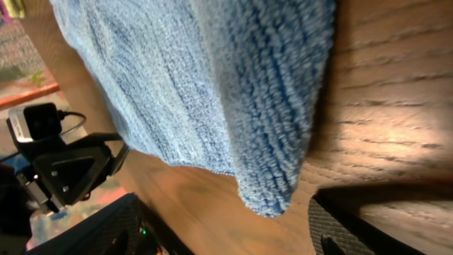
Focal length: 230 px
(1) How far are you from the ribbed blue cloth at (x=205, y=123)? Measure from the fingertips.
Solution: Something like 4.5 cm.
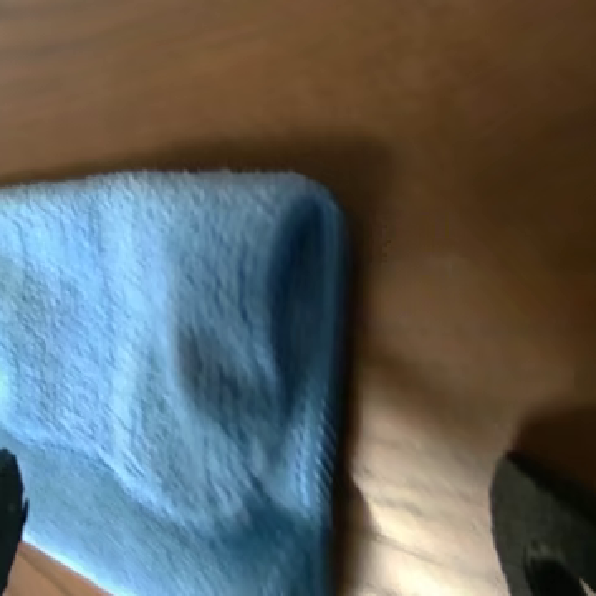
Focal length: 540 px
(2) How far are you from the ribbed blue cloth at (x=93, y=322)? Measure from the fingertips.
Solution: Something like 7.4 cm.
